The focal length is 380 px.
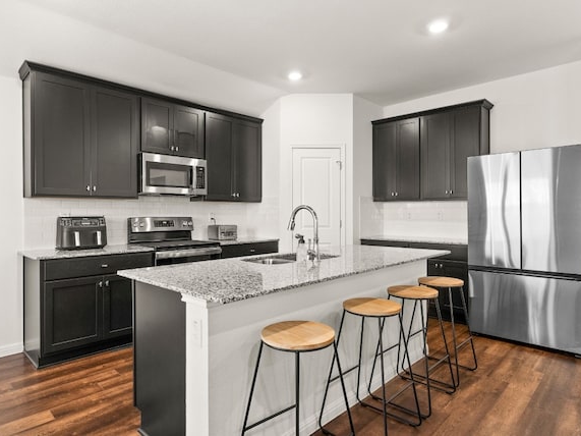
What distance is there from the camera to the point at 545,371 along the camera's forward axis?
3.03 metres

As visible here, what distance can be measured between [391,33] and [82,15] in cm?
246

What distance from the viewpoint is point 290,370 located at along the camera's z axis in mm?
2104

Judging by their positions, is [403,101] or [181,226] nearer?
[181,226]

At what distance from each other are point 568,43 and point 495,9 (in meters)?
1.18

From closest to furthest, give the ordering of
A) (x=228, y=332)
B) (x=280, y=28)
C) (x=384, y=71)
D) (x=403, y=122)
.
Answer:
1. (x=228, y=332)
2. (x=280, y=28)
3. (x=384, y=71)
4. (x=403, y=122)

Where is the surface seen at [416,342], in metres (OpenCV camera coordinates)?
(1.06, 1.05, 3.27)

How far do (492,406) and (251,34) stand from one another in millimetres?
3304

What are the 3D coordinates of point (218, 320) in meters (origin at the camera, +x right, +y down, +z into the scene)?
(-0.33, 0.47, 1.74)

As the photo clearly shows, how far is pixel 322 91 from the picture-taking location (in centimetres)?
482

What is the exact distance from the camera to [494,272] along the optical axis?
3.75 metres

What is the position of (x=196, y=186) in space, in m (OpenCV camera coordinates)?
(-1.08, -0.36, 4.41)

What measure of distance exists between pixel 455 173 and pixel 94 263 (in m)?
4.01

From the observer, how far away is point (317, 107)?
16.3 feet

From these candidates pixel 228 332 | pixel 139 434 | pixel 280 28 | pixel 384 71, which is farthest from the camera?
pixel 384 71

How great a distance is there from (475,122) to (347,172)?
156 cm

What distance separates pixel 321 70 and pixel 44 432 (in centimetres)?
385

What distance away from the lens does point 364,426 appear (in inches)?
88.8

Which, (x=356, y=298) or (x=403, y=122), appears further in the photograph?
(x=403, y=122)

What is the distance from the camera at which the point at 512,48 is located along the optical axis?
12.0 feet

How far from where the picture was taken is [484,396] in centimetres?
261

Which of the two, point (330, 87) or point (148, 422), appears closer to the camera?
point (148, 422)

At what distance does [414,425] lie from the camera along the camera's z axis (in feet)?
7.37
